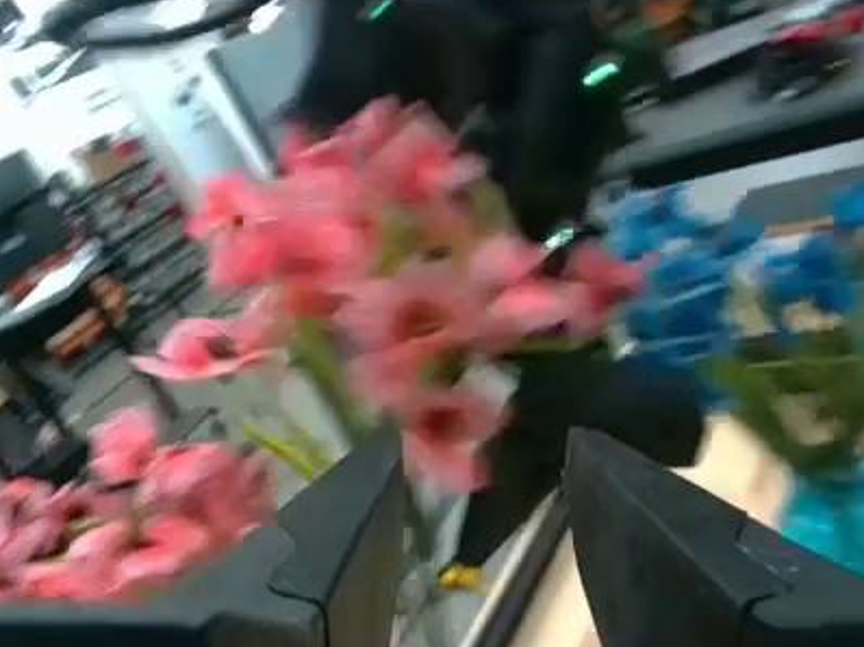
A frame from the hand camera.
- I'd like to know the vertical offset, gripper frame, from my fingers' line to the teal vase.
- down: 174 millimetres
- Is 440 millimetres more than the distance from the fingertips to the pink flower seen at (120, 437)?
- yes
- You're trying to reach the teal vase. Move left or right?
- right
- How far does the hand have to reach forward to get level with the teal vase?
- 234 millimetres
